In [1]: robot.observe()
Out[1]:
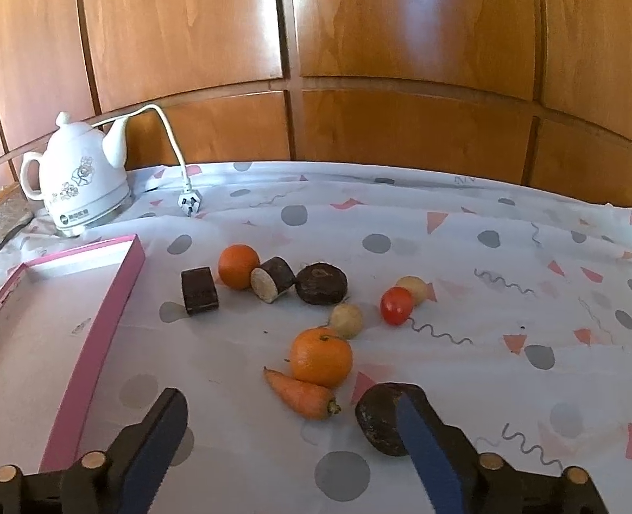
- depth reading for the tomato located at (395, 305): 0.247 meters
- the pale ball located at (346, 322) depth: 0.235 meters
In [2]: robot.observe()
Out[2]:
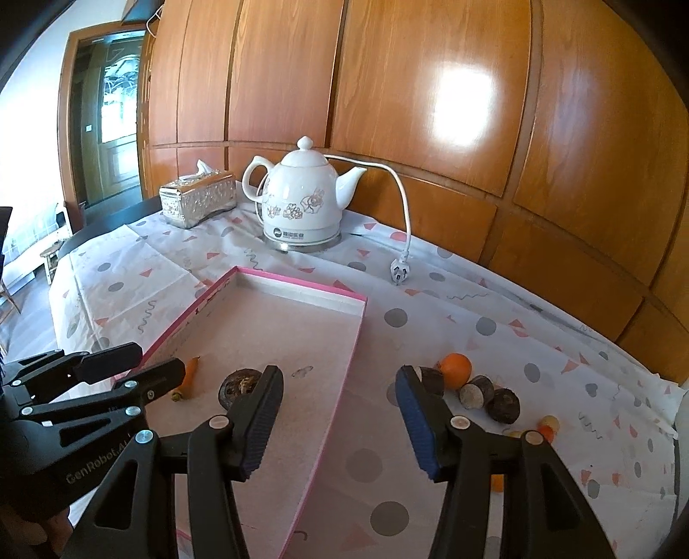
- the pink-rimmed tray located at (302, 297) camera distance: 0.335 meters
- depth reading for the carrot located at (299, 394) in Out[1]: 0.183 meters
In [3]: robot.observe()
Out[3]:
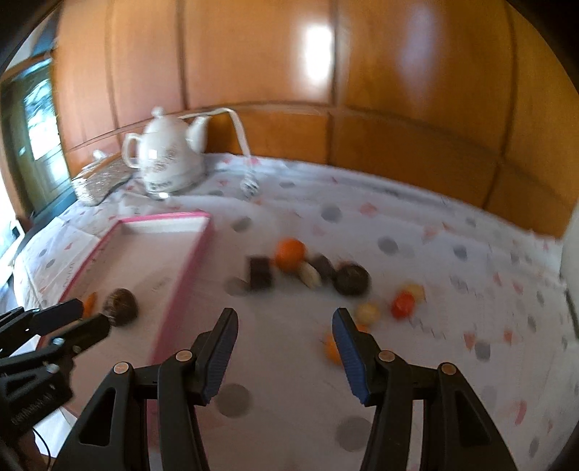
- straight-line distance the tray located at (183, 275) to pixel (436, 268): 0.327 meters
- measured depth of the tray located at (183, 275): 0.216 meters
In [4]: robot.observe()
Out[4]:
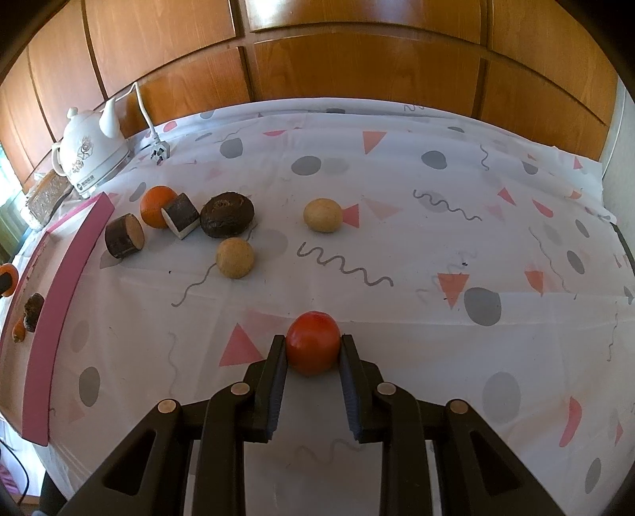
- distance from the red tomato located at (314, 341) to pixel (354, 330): 0.032 meters
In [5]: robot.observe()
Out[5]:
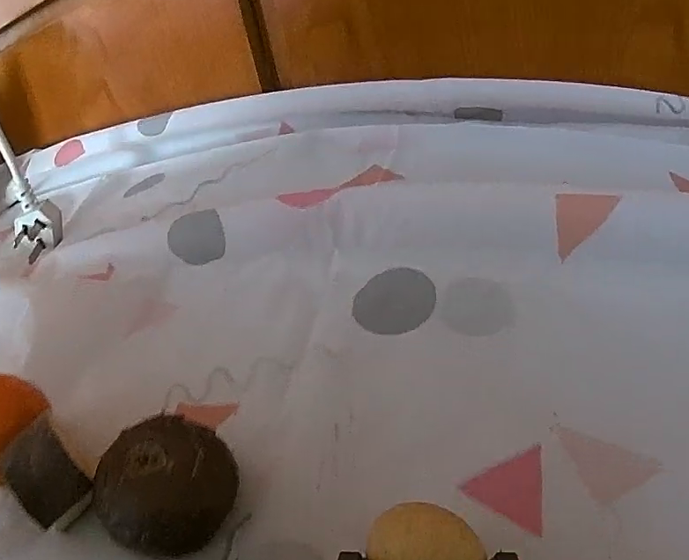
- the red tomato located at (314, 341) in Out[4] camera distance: 0.107 meters
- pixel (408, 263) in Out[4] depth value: 0.153 meters
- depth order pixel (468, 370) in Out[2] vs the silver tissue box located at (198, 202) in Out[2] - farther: The silver tissue box located at (198, 202) in Out[2]
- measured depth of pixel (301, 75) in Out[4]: 0.291 meters
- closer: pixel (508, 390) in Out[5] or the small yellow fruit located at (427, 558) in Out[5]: The small yellow fruit located at (427, 558) in Out[5]
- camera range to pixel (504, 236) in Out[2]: 0.405 meters
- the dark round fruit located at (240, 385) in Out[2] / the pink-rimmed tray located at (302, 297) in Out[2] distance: 0.157 meters
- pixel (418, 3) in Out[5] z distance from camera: 0.309 meters
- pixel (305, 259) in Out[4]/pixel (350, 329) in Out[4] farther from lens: Pixel (305, 259) in Out[4]
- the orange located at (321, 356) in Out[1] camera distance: 0.194 meters
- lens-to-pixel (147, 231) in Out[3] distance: 0.313 meters
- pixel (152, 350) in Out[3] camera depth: 0.148 meters
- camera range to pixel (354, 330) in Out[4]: 0.129 meters
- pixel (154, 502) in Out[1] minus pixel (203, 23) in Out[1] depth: -0.280 meters
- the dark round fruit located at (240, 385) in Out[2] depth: 0.201 meters
